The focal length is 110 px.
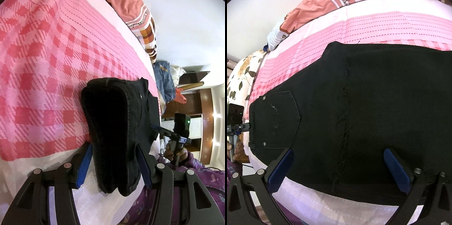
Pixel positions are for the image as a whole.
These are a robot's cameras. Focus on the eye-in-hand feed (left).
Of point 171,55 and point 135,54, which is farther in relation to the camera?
point 171,55

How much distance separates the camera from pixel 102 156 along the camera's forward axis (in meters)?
0.121

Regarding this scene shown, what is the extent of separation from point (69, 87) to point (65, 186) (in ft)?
0.296

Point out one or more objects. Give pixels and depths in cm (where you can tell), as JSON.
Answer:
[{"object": "pants", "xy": [113, 124], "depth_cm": 11.1}, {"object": "blue garment", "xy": [163, 83], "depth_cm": 108.2}, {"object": "pink checked sheet", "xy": [26, 78], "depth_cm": 6.1}, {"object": "purple sleeve", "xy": [208, 181]}]

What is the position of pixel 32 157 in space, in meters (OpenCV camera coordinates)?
(-0.063, 0.034, 0.061)

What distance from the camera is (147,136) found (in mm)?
338

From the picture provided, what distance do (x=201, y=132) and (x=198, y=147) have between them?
0.735 meters

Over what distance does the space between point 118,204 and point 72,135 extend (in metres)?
0.165

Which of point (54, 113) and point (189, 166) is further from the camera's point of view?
point (189, 166)

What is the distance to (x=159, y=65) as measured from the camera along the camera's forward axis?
105.9 centimetres

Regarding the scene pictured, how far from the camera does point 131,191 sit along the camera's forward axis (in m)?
0.117

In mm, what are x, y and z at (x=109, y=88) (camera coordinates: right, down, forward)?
(-3, -24, 102)

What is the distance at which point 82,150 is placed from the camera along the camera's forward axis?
0.361ft

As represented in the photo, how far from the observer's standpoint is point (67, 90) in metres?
0.099

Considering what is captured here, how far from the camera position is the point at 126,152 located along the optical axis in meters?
0.106

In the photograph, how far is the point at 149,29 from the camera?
1.322ft

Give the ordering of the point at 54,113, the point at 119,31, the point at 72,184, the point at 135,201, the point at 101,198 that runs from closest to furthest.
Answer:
the point at 72,184
the point at 54,113
the point at 101,198
the point at 135,201
the point at 119,31

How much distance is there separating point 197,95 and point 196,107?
46.6cm
